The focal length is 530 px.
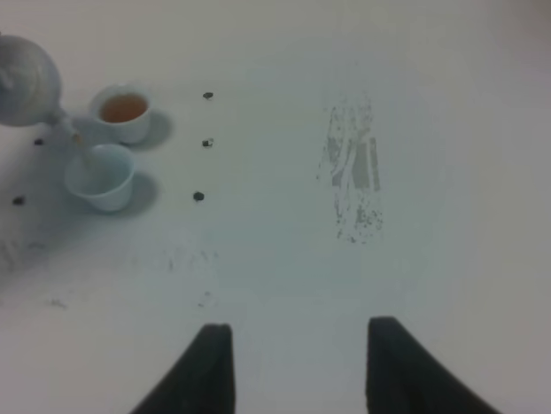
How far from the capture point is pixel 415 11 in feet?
2.157

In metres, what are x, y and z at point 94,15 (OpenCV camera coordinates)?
(-0.228, -0.240, 0.678)

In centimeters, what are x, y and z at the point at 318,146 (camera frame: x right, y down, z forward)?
(4.2, -5.8, 51.7)

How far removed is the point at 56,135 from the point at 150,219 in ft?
0.514

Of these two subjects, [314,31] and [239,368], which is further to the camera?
[314,31]

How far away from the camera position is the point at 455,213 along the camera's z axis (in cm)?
46.0

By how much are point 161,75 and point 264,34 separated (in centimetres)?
13.5

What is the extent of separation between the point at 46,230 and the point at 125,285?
96mm

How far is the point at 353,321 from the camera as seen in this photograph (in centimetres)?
39.9

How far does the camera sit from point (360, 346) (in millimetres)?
386

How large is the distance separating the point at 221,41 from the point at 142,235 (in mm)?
286

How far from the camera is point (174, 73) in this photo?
1.962 feet

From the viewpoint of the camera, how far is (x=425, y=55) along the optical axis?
23.66 inches

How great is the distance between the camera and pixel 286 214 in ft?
1.527

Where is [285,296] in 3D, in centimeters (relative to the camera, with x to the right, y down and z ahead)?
(0.8, 7.0, 41.4)

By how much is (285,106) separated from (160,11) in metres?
0.244

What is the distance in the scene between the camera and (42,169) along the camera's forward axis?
20.11 inches

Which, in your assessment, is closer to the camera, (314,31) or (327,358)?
(327,358)

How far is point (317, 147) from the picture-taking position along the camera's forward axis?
20.31 inches

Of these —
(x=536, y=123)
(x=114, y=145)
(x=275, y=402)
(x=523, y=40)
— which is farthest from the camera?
(x=523, y=40)

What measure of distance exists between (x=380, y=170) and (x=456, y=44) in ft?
0.716

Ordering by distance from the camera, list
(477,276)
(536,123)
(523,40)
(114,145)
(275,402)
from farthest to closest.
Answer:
(523,40), (536,123), (114,145), (477,276), (275,402)
